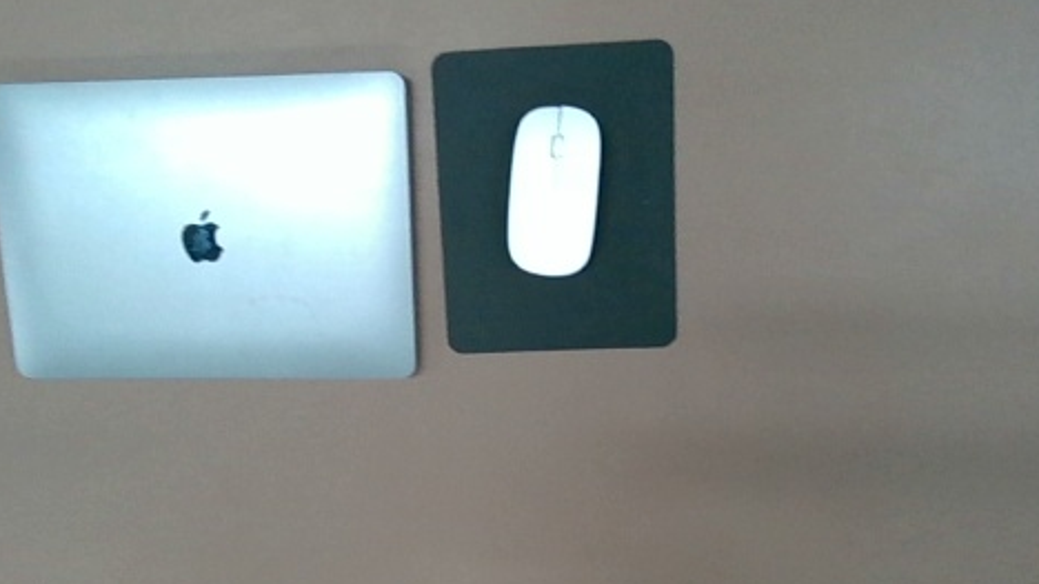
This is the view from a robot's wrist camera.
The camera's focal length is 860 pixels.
If this photo were printed on thin paper and viewed from the back against a light, which side would the laptop near [203, 227] be on, right or left?
right
If the laptop near [203, 227] and the mouse near [551, 209] swapped places, would the laptop near [203, 227] end up farther right in the picture?
yes
Holding which one near the lens would let the robot see less of the scene, the mouse near [551, 209] or the laptop near [203, 227]?
the laptop
If the length of the laptop near [203, 227] is found by multiplying the length of the mouse near [551, 209] by some factor, would a factor bigger than 1 be wrong?
no
